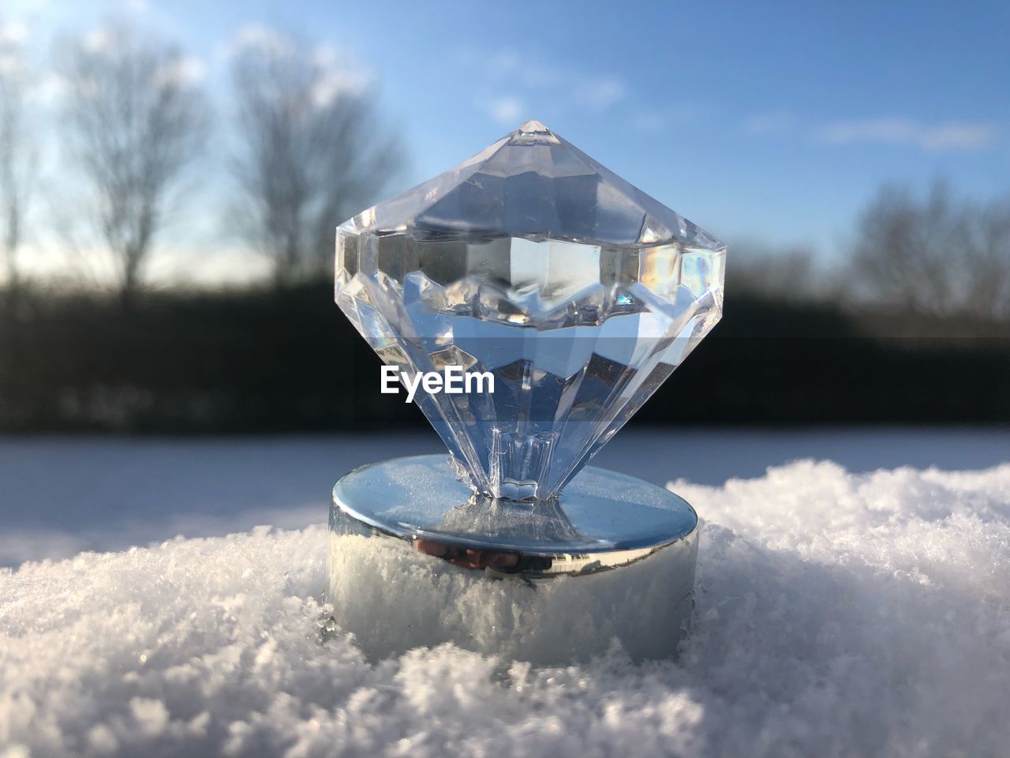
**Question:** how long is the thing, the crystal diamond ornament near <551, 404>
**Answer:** 5.7 cm

